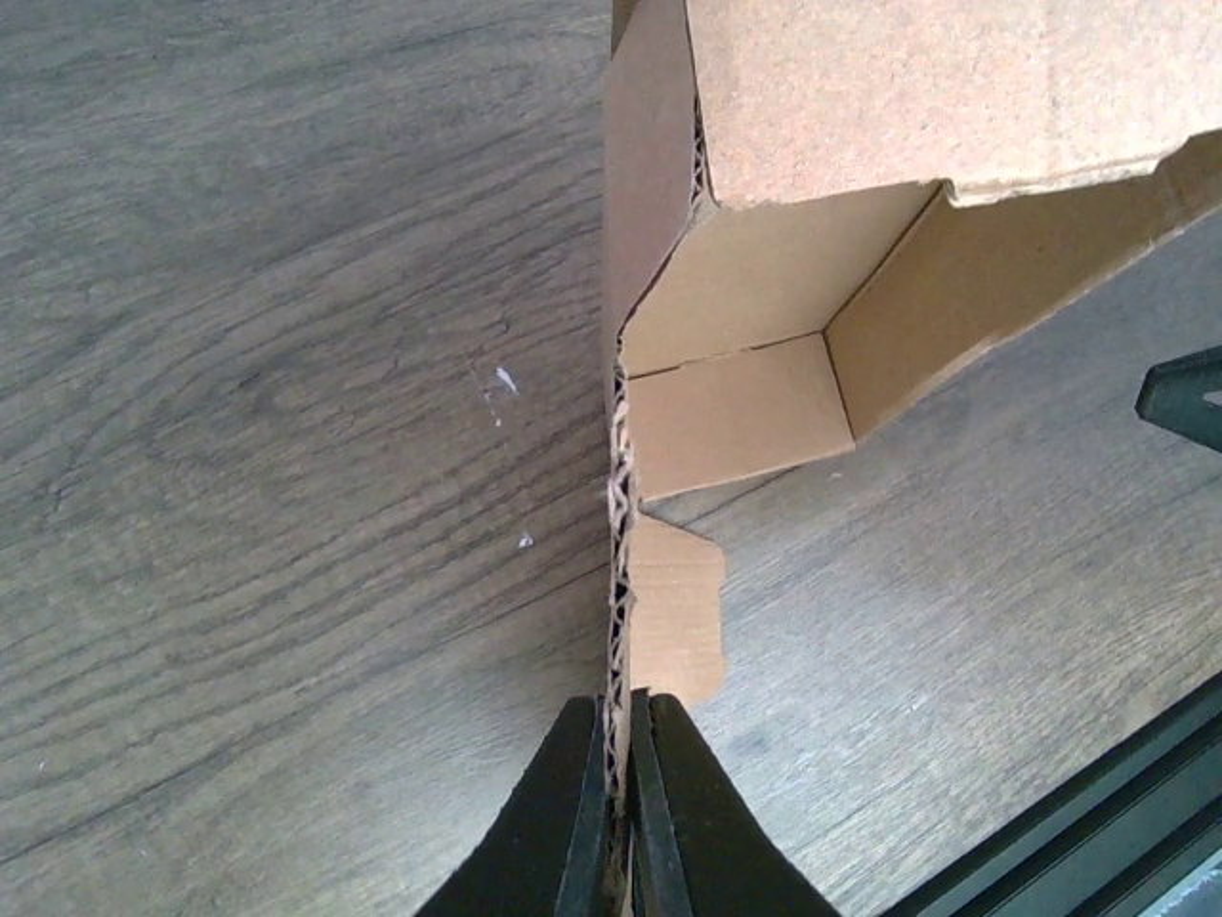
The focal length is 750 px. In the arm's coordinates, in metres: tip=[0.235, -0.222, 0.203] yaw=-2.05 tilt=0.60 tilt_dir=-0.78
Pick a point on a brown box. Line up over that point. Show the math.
Brown box: pixel (909, 218)
Where the gripper would land: (623, 737)
Offset right in the picture: about 0.102 m
Offset up in the picture: about 0.120 m
Picture right, in the arm's axes = (cos(yaw), sin(yaw)) = (cos(-2.05), sin(-2.05)) = (-0.461, -0.887)
Picture up, in the arm's axes = (-sin(yaw), cos(yaw)) = (0.887, -0.461)
Move = offset right * picture right + offset up * picture up = 0.102 * (-0.461, -0.887) + 0.120 * (0.887, -0.461) = (0.059, -0.146) m
Goal = tip + move = (0.235, -0.222) + (0.059, -0.146) = (0.294, -0.368) m
Length of the move = sqrt(0.059^2 + (-0.146)^2) = 0.157 m
Lined up before the move (within 0.02 m)? 0.157 >= 0.02, so no
